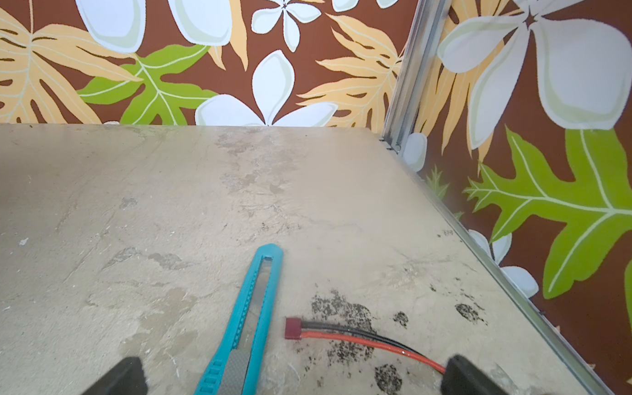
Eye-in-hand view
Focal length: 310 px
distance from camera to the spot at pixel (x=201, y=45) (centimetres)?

41.6

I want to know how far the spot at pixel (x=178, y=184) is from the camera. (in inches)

13.3

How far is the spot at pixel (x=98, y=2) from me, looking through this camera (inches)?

14.2

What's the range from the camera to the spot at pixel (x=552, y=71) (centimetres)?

32.0

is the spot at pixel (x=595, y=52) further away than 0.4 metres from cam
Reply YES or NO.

NO

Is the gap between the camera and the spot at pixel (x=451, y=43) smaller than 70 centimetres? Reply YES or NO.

YES

